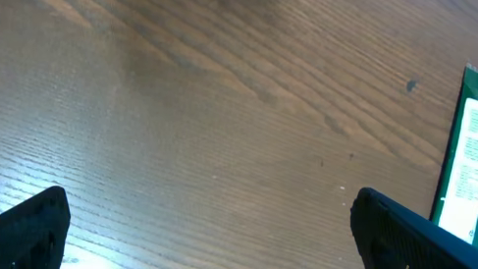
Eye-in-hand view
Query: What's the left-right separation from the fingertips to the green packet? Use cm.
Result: Roughly 32.4 cm right.
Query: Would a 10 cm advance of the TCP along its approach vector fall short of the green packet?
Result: Yes
